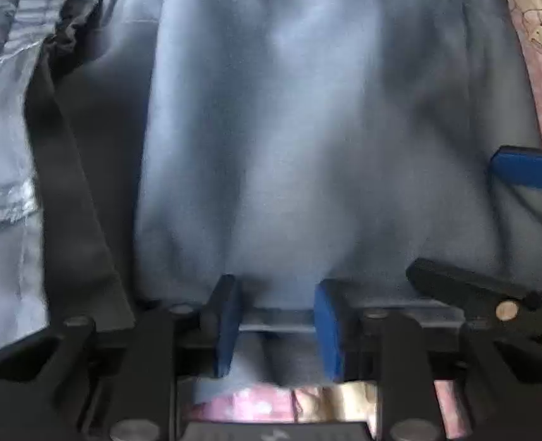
Question: Along the viewing direction, how far away is the surface at column 52, row 367?
Answer: 7.4 cm.

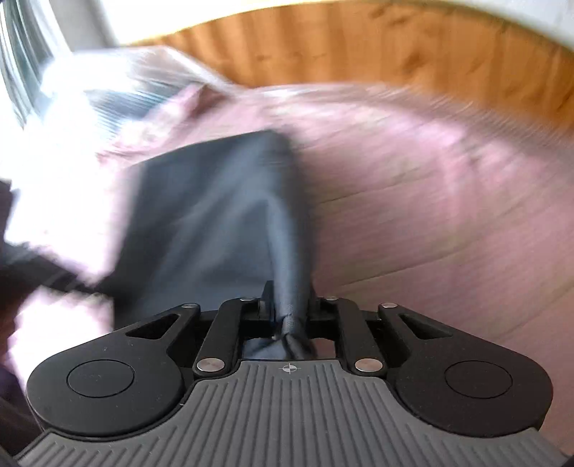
Question: Along the viewing direction, how far away is the surface at column 471, row 288?
Answer: 21.6 cm.

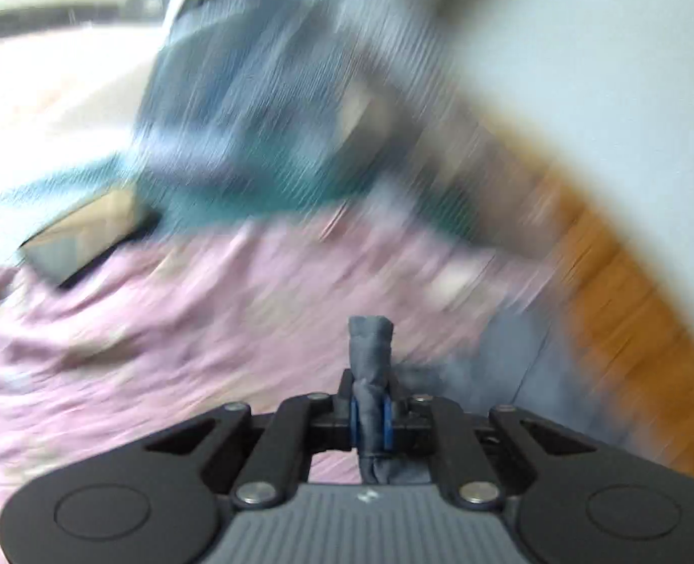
Question: Along the viewing direction, how far away is the surface at column 386, row 1?
Answer: 53.0 cm.

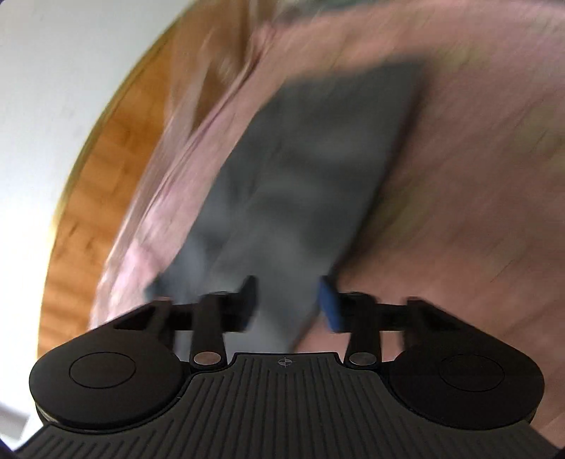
Question: Along the viewing direction, how far away is the surface at column 158, row 109?
Answer: 50.5 cm.

